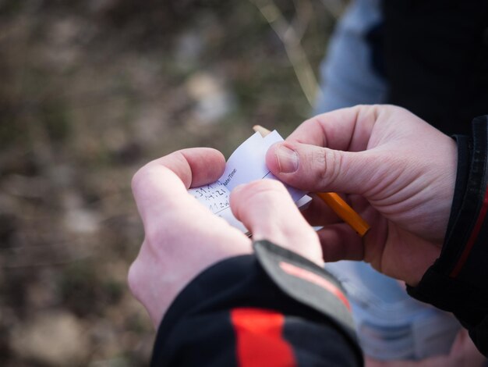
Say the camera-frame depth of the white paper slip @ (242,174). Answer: 16in
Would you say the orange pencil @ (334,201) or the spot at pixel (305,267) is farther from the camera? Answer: the orange pencil @ (334,201)
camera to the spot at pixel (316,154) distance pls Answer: 16in
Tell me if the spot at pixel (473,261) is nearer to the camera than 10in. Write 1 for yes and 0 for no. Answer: 0
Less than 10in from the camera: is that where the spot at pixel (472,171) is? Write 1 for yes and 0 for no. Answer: 0
